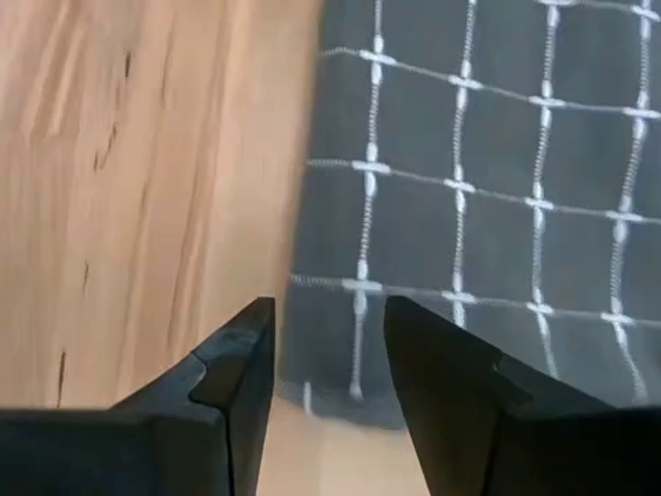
1. Is the spot at pixel (x=426, y=94) or is the spot at pixel (x=69, y=341) the farther one from the camera?
The spot at pixel (x=426, y=94).
2. The spot at pixel (x=409, y=372) — depth?
Around 91 millimeters.
3. Could you estimate how far the spot at pixel (x=355, y=149) is from the camera?
Around 153 millimeters.
